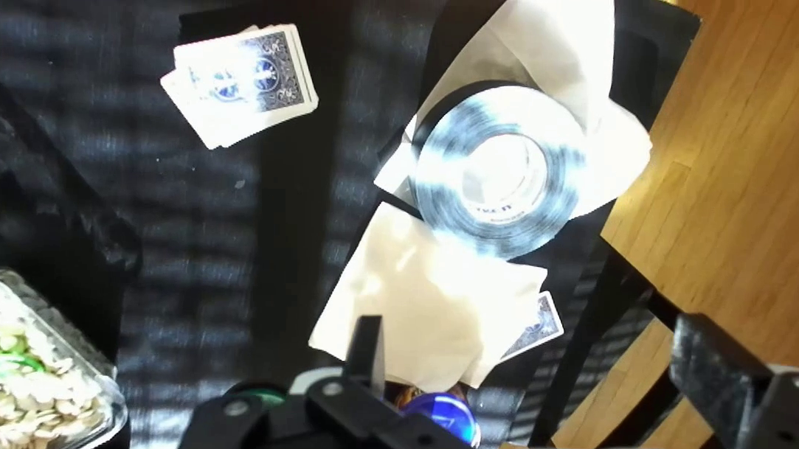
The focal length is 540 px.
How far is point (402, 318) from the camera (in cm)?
56.2
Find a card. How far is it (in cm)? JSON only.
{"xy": [541, 324], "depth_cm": 61.5}
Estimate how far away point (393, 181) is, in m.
0.498
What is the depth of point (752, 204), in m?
1.520
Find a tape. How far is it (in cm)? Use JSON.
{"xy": [442, 173], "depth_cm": 46.1}
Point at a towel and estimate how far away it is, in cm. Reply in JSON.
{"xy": [427, 302], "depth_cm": 56.0}
